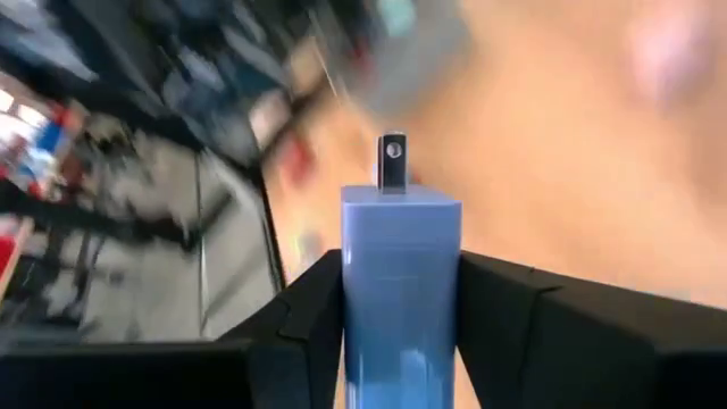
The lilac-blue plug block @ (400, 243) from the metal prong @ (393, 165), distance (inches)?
1.0 in
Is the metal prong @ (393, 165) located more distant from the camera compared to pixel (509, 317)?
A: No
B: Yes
B
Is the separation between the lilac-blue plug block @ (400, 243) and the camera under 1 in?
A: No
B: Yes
A
